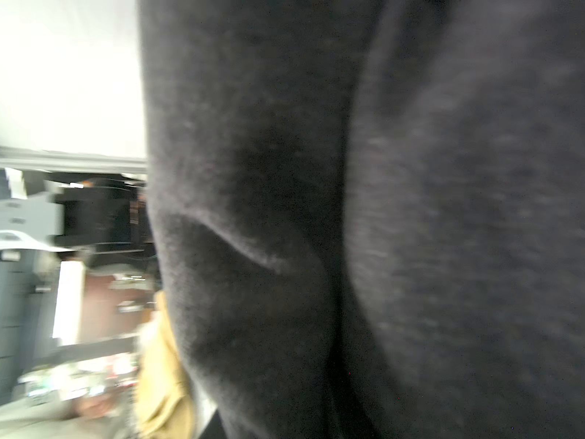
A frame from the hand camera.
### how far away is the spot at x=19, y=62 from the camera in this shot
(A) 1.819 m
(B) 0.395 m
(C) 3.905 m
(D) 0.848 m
(B)

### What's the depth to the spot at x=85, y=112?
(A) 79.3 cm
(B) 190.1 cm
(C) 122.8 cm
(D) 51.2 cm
(D)

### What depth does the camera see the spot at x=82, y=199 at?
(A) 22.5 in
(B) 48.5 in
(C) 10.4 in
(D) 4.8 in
(C)

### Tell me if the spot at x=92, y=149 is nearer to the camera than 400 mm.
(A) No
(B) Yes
(A)

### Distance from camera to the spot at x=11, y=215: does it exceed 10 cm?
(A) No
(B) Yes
(B)

